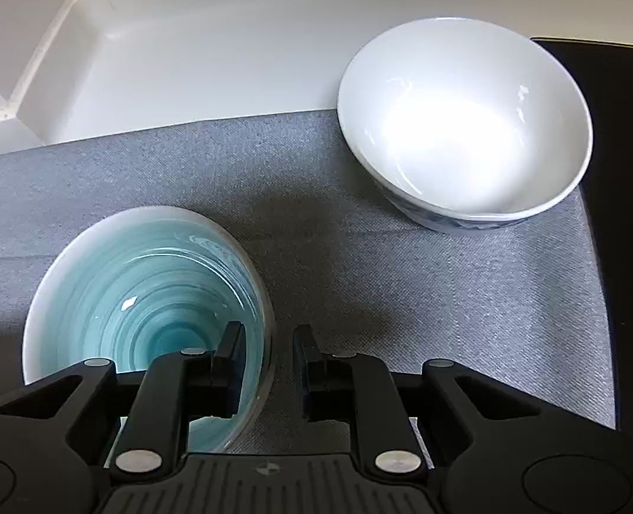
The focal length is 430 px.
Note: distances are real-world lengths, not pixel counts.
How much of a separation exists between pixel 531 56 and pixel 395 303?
14.1 cm

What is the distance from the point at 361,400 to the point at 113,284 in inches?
4.88

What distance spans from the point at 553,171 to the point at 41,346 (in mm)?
227

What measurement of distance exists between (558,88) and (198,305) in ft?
0.626

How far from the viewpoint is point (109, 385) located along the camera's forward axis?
0.268ft

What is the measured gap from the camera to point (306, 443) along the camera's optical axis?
0.578ft

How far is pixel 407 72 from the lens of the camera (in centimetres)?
20.4

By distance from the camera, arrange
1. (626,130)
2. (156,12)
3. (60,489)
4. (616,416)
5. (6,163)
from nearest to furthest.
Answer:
(60,489) → (616,416) → (626,130) → (6,163) → (156,12)

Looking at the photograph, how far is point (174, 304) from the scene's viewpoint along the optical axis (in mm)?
169

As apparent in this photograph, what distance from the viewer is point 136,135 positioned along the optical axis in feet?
0.874

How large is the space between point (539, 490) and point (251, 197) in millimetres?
210

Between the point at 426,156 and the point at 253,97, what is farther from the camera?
the point at 253,97

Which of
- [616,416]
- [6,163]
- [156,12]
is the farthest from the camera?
[156,12]

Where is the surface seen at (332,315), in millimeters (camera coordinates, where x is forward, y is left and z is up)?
(210, -8, -28)

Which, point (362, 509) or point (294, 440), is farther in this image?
point (294, 440)

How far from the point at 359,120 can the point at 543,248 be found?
0.365 feet

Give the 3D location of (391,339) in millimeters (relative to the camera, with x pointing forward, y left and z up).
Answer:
(201, -35, -38)

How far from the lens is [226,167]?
0.248m

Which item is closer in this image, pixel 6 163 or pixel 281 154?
pixel 281 154

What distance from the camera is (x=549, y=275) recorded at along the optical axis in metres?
0.196

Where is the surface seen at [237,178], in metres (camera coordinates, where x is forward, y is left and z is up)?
(0.244, 0.045, 0.044)

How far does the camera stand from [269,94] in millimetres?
275

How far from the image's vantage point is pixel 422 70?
0.674 ft
